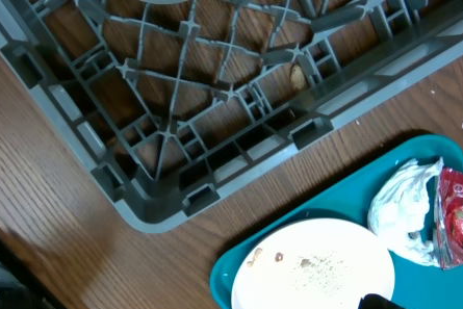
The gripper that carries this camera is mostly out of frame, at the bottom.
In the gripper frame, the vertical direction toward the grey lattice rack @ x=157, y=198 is down.
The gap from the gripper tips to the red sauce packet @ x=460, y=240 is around 40.8 cm.
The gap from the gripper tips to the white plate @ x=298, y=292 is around 33.8 cm.
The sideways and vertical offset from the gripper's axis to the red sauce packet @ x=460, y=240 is 29.6 cm to the right and 14.5 cm down.
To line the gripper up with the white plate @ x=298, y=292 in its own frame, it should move 12.0 cm to the right and 21.4 cm down.
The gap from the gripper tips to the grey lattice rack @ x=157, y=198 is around 20.5 cm.
